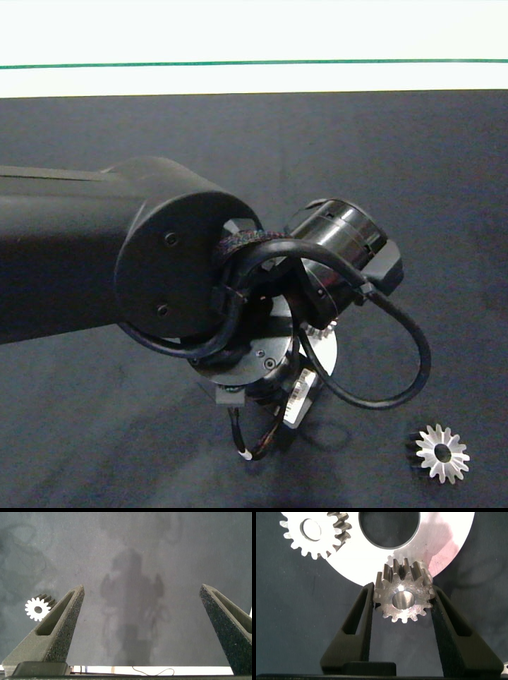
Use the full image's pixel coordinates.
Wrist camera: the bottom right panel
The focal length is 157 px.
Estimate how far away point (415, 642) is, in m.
0.22
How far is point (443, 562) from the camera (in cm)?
14.8
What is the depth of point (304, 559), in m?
0.15
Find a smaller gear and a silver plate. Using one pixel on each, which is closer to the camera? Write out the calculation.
Smaller gear: at (402, 598), depth ≈ 11.0 cm
Silver plate: at (445, 535), depth ≈ 13.6 cm
Comparison: 11.0 < 13.6
Closer: smaller gear
